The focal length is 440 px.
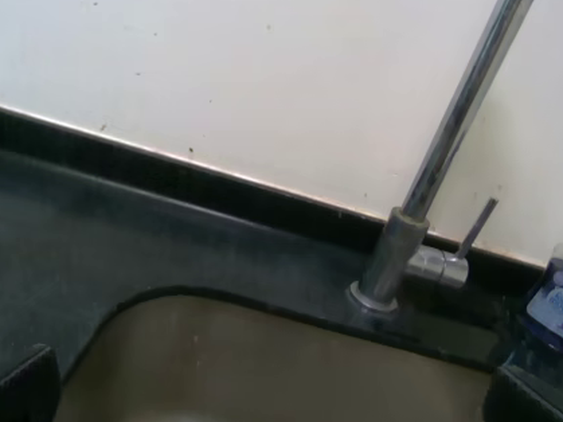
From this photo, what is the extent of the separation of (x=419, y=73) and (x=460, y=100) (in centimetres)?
11.1

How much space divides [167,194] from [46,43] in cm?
20.4

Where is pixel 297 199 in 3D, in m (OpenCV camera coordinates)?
(0.019, -0.013, 0.517)

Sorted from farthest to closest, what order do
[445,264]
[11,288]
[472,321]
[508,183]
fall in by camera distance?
1. [508,183]
2. [472,321]
3. [445,264]
4. [11,288]

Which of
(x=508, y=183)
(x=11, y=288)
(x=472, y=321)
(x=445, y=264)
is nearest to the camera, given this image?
(x=11, y=288)

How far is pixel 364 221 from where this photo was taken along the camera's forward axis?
0.524m

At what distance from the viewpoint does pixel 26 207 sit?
41.8 centimetres

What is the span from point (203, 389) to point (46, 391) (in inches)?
13.99

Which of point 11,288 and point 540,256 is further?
point 540,256

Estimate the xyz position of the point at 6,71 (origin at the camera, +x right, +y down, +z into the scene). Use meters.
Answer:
(-0.305, -0.154, 0.483)

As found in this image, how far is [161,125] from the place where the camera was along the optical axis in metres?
0.503

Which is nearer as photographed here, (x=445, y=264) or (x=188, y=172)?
(x=445, y=264)

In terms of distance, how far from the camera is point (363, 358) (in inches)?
16.33

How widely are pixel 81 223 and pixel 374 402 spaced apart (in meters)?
0.338

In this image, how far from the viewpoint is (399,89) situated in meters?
0.479

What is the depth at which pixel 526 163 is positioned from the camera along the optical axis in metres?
0.515

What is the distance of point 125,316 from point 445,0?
42.1 cm

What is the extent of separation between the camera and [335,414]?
437 mm

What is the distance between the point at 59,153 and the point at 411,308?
429mm

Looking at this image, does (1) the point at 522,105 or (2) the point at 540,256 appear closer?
(1) the point at 522,105

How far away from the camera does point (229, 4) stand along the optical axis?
45.1cm

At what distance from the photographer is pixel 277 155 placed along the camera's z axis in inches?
20.20

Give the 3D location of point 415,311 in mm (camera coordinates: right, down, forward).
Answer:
(143, 107, 469)
